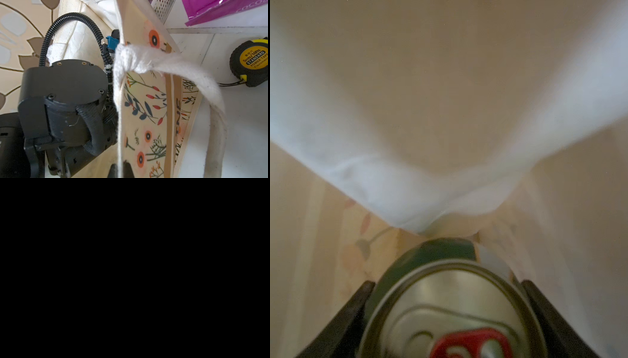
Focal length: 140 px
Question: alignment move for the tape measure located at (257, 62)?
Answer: That's 23.3 centimeters right and 1.6 centimeters up.

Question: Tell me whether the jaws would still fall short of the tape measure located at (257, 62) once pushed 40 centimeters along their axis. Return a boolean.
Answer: False

